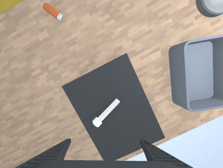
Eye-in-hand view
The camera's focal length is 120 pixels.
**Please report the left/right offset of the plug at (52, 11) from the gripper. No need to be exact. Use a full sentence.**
I need to move sideways to line up with the plug at (52, 11), and the move is 131 millimeters left.

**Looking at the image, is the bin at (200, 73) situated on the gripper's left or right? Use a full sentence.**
Relative to the end effector, the bin at (200, 73) falls on the right.

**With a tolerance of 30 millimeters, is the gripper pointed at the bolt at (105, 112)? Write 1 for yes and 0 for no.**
1

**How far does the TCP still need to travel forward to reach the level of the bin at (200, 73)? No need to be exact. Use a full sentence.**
The approach depth from the fingertips to the bin at (200, 73) is about 221 millimeters.

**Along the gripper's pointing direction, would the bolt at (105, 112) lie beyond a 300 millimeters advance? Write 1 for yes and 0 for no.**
0

